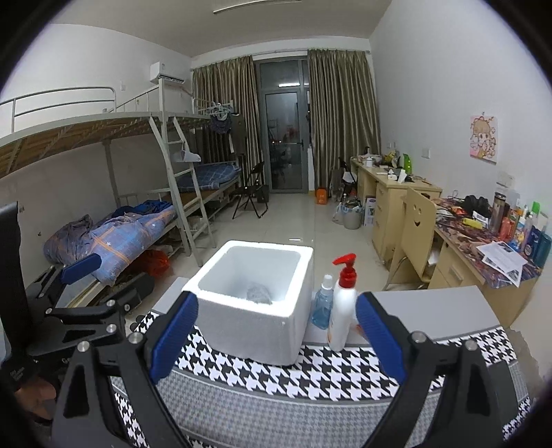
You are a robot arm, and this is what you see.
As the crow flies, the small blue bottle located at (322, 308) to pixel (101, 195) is 2.58 meters.
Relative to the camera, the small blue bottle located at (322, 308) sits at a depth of 0.39 meters.
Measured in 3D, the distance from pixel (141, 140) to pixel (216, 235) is 1.77 meters.
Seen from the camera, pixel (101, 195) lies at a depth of 1.78 meters.
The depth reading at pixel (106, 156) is 1.75 meters.
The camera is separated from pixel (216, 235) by 2.57 meters.
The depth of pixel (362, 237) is 2.30 meters.
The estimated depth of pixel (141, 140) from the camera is 2.31 meters.
